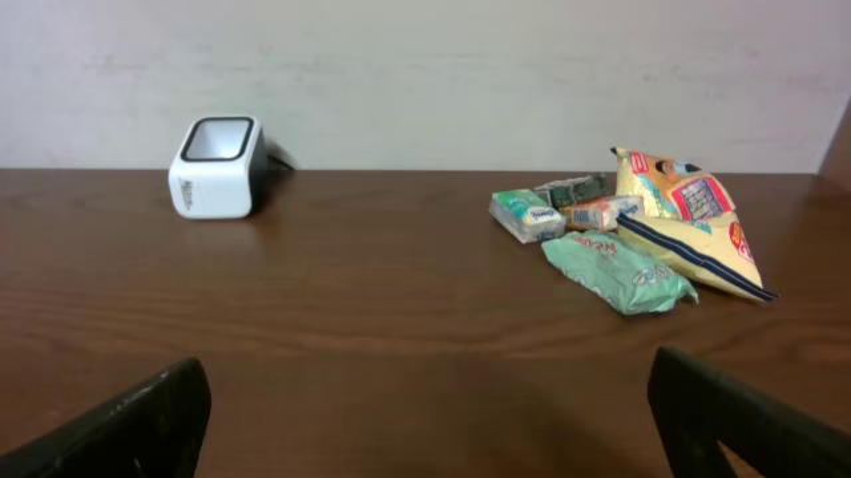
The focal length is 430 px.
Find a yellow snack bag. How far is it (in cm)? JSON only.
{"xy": [701, 247], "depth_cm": 35.2}
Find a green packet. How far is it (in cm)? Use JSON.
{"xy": [618, 271], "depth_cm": 35.3}
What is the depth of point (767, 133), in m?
0.581
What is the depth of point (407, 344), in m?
0.332
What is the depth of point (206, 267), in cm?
42.2
